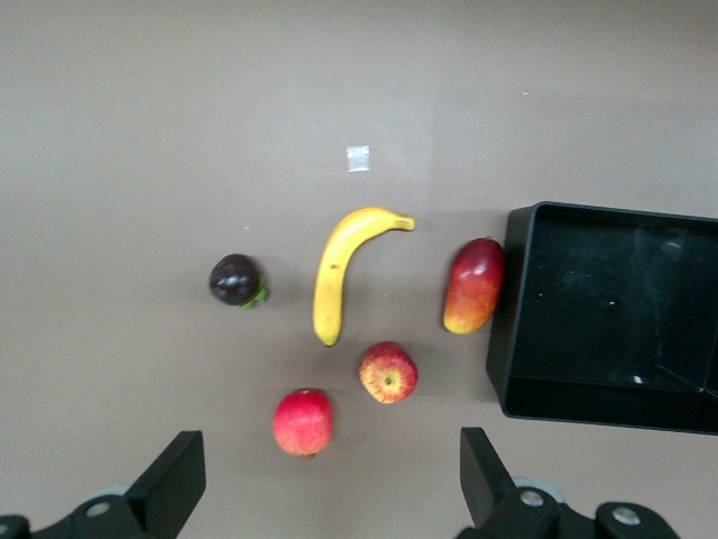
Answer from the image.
Straight-line distance, pixel x=196, y=376 to the mango near x=471, y=284: 37.5 centimeters.
The distance from pixel x=700, y=117 to pixel x=92, y=194 is 75.3 centimeters.
Seen from the camera, pixel x=620, y=453 lies at a depth of 59.6 centimeters.
For the mango near x=471, y=284 versus pixel x=136, y=489, the deeper object is the mango near x=471, y=284.
Pixel x=616, y=385 sits 57.9 centimeters from the camera.
Pixel x=496, y=42 is at a depth of 51.1 centimeters.
Between pixel x=136, y=489 and pixel x=620, y=453, the distance is 66.5 centimeters.
